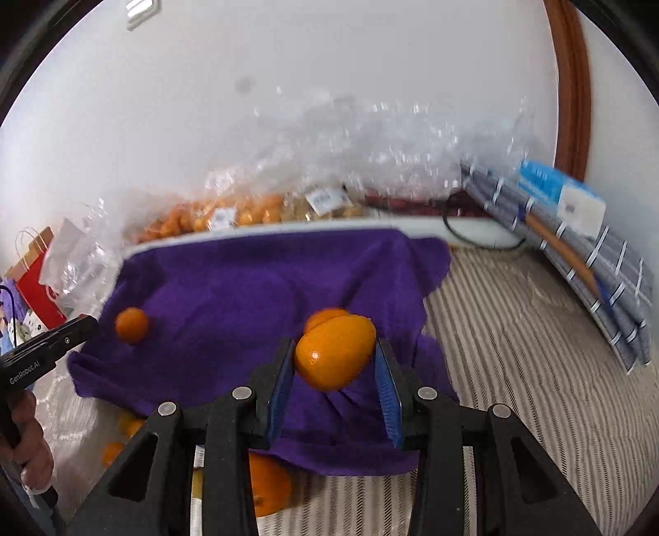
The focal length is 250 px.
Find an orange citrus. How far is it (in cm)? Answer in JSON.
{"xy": [335, 357], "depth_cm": 10.1}
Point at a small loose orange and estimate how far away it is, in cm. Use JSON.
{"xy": [131, 325], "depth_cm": 19.3}
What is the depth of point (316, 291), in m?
0.231
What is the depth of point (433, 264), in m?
0.229
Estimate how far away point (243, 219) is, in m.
0.327
